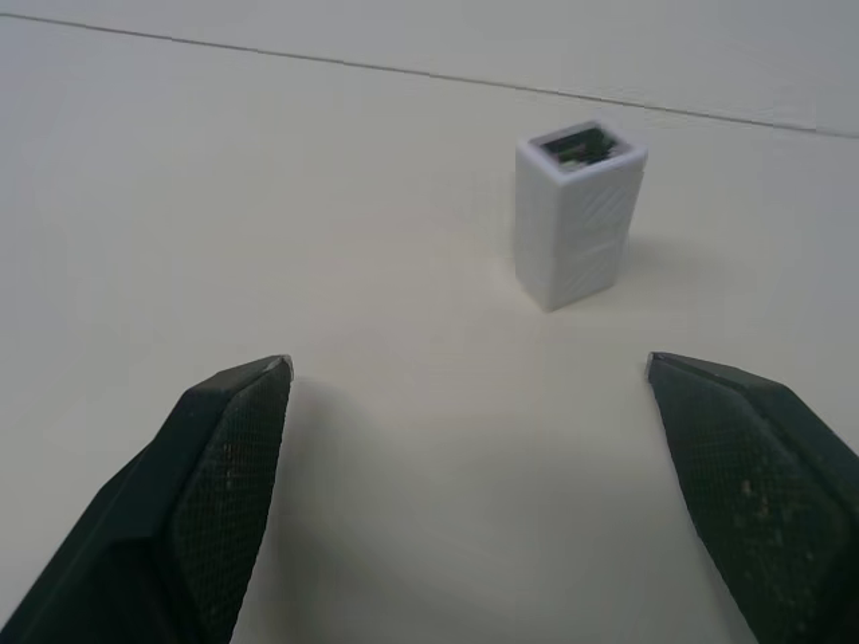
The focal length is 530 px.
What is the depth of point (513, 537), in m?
0.088
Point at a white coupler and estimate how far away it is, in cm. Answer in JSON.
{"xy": [577, 216], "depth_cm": 9.6}
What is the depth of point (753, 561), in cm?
6.8
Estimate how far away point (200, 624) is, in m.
0.061
